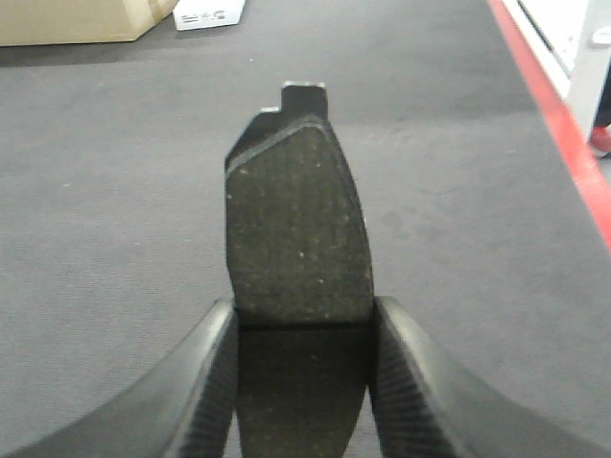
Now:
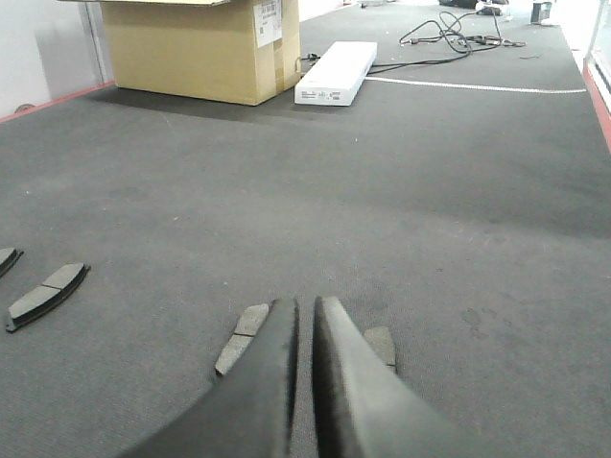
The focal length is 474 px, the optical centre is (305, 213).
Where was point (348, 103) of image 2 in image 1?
[235, 20]
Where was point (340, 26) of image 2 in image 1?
out of view
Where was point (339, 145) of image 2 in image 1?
[233, 69]
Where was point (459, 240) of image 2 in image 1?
[371, 145]
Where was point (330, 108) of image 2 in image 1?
[217, 29]
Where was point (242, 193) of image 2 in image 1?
[137, 142]
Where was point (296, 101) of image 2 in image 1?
[179, 28]
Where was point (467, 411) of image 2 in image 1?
hidden
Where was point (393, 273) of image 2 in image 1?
hidden
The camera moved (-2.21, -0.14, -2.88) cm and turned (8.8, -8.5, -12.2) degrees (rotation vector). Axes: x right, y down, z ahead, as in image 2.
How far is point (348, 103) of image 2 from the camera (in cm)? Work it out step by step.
In image 1: (235, 20)
Lens distortion: small
Corrected for the turn = (235, 20) rotated by (-8.8, 8.5, 12.2) degrees = (340, 98)
Shift in x = 340 - 348 = -8 px, too small to triangulate
Estimated depth: about 114.2 cm
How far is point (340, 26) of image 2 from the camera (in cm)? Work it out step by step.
In image 1: out of view, so can't triangulate
Estimated depth: about 228.5 cm
